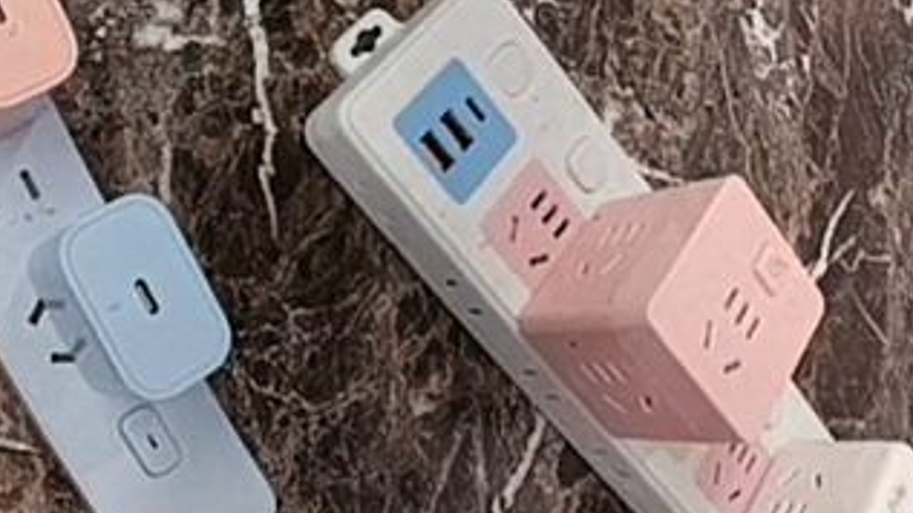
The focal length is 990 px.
Operator: To push the grey power strip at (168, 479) toward the pink cube at (675, 321), which side of the grey power strip does my hand go on, right or left, from the camera's view?
a. left b. right
Robot: a
Operator: If the grey power strip and the pink cube at (675, 321) are sorted by x with reverse=True, which ends up last, the grey power strip or the pink cube at (675, 321)?
a. the grey power strip b. the pink cube
Robot: a
